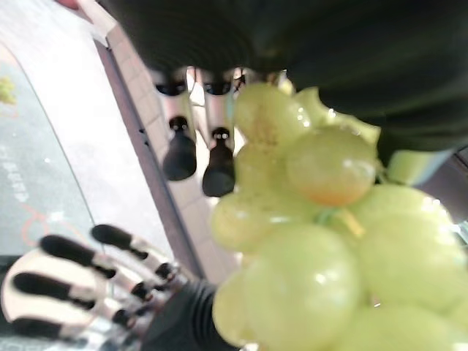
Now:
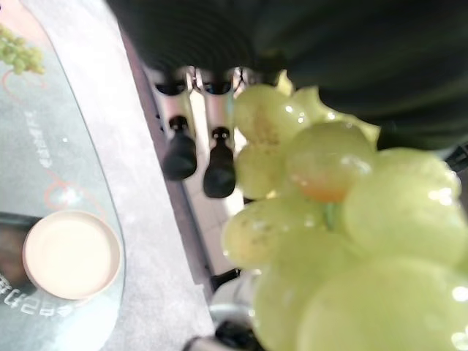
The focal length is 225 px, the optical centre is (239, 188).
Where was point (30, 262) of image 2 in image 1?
[9, 302]
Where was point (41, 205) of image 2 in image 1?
[19, 242]
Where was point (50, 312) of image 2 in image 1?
out of view
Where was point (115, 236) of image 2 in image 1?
hidden
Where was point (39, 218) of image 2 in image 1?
[17, 257]
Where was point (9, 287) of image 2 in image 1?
out of view
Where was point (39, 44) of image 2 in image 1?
[8, 72]
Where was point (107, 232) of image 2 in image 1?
hidden
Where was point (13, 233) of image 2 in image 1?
out of view
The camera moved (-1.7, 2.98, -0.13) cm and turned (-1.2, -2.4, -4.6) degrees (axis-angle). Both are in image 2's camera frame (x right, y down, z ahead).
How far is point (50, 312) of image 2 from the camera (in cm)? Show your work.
Match in image 1: out of view, so can't triangulate
Estimated depth ≈ 41.7 cm
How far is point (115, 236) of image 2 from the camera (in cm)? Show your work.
Match in image 1: hidden, so can't triangulate
Estimated depth ≈ 58.2 cm
